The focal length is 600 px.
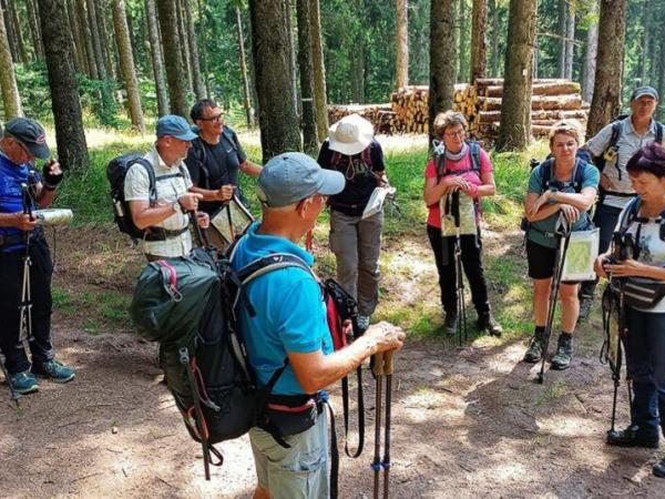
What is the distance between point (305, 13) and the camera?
11.4 metres

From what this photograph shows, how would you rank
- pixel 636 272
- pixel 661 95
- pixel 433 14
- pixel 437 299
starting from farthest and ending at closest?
pixel 661 95
pixel 433 14
pixel 437 299
pixel 636 272

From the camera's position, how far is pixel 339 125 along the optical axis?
5461 millimetres

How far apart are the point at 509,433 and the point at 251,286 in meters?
3.01

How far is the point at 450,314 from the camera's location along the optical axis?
617 cm

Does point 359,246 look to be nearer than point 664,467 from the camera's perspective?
No

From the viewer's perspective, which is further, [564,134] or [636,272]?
[564,134]

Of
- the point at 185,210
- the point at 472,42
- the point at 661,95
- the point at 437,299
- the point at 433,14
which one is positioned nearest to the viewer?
the point at 185,210

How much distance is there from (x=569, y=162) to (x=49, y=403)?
180 inches

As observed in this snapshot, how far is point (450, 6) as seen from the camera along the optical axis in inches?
345

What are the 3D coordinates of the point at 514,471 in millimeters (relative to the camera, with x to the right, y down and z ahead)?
(1193, 1455, 3936)

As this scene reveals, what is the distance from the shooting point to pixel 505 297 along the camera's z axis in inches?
276

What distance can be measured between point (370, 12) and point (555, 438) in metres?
38.0

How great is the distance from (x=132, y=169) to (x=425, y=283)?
4.06 m

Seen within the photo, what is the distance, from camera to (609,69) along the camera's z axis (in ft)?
29.0

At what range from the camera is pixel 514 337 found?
607 cm

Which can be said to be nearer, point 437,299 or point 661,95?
point 437,299

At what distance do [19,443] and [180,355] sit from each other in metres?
2.67

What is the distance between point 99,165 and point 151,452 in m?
8.07

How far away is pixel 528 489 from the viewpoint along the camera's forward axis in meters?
3.75

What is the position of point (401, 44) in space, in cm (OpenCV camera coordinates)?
(243, -719, 2103)

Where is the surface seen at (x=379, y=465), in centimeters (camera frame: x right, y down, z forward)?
(23, 104, 288)

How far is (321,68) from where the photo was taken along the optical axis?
44.8ft
